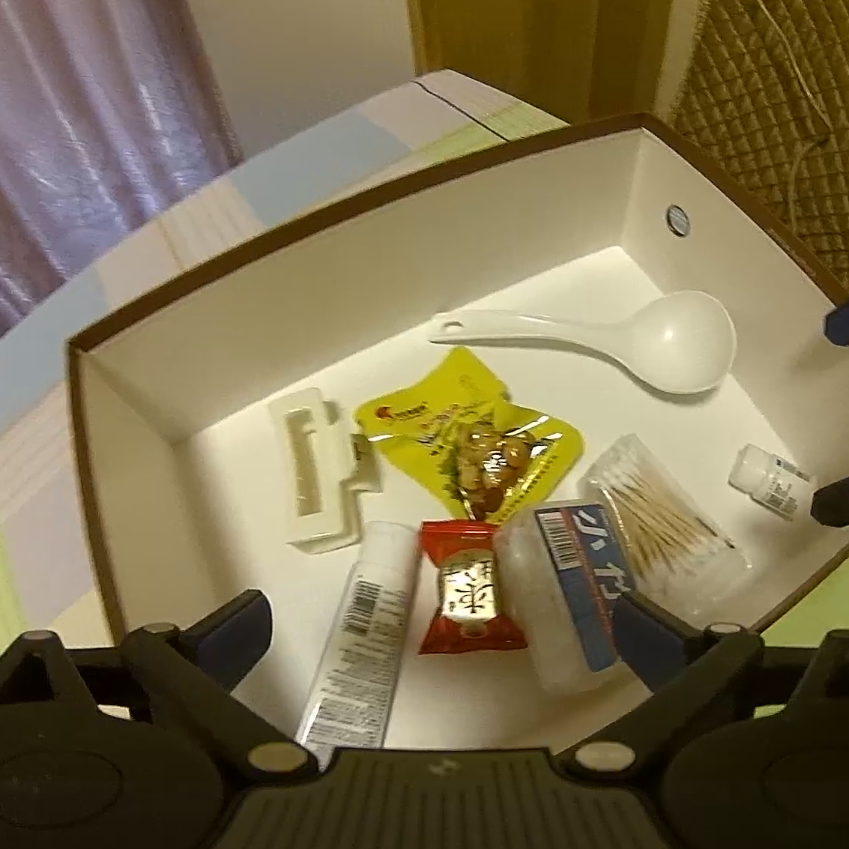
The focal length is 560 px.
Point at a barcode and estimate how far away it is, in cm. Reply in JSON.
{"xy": [366, 598], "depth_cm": 25.1}
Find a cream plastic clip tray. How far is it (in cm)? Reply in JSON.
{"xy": [318, 472], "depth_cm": 28.4}
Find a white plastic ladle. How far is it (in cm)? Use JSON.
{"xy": [611, 344], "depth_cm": 31.8}
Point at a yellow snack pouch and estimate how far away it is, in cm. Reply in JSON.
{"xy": [475, 440], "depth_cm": 29.3}
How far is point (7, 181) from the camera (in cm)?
84.9
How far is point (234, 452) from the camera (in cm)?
32.0
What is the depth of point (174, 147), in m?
1.095
